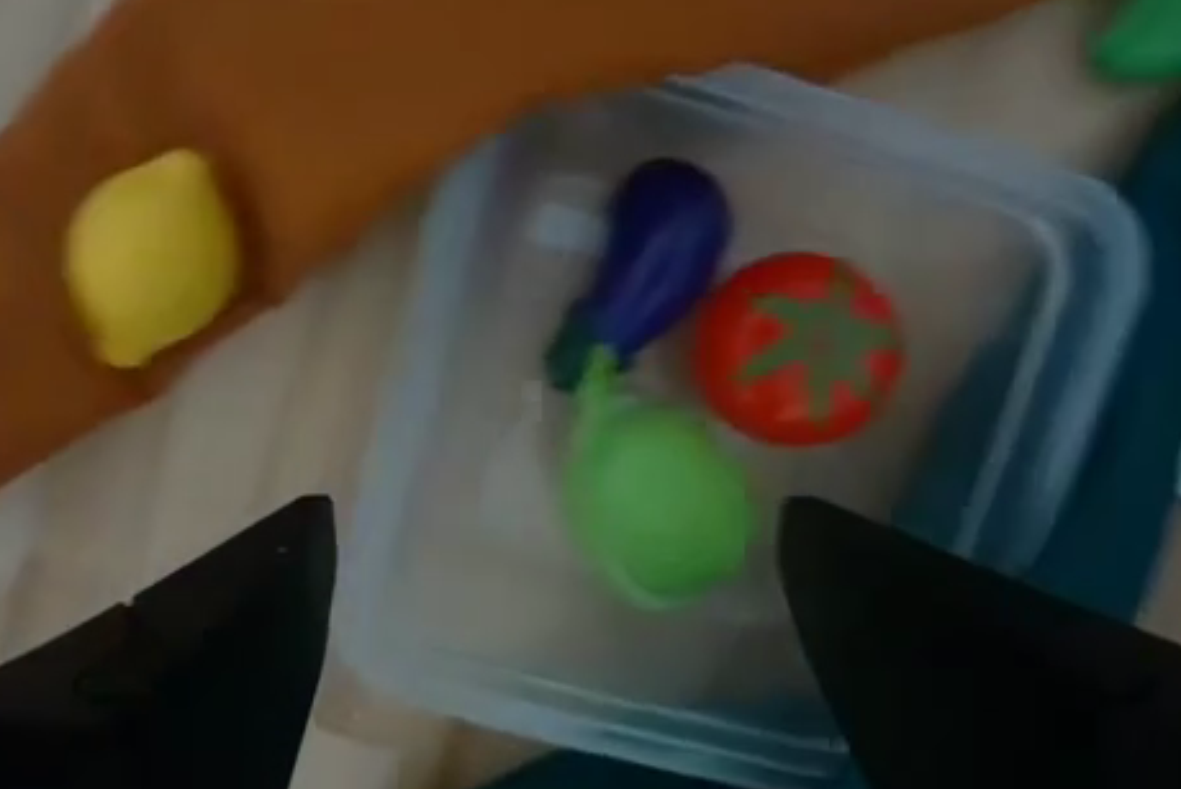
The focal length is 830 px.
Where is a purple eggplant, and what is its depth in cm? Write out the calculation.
Location: (640, 258)
Endpoints: (600, 265), (695, 304)
Span in the image = sqrt((695 - 600)^2 + (304 - 265)^2) = 103 px
Physical span ≈ 2.9 cm
Distance from the camera = focal length * physical span / span in the image = 830 * 2.9 / 103 = 23.4 cm
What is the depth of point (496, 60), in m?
0.179
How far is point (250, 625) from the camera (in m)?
0.077
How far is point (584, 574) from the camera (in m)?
0.276
